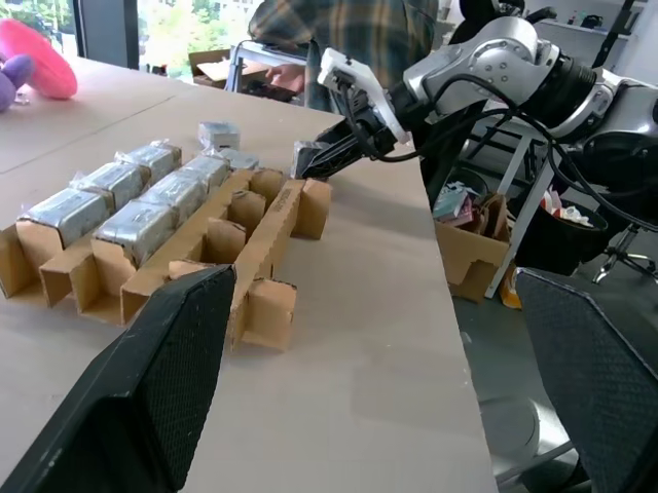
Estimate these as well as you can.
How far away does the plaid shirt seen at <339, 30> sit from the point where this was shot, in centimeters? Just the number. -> 93.6
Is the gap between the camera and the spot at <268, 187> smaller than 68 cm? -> yes
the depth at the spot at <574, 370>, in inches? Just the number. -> 3.1
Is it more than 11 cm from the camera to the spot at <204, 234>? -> yes
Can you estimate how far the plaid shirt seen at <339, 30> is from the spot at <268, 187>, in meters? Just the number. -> 0.752
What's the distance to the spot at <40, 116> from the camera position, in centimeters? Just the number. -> 46.8
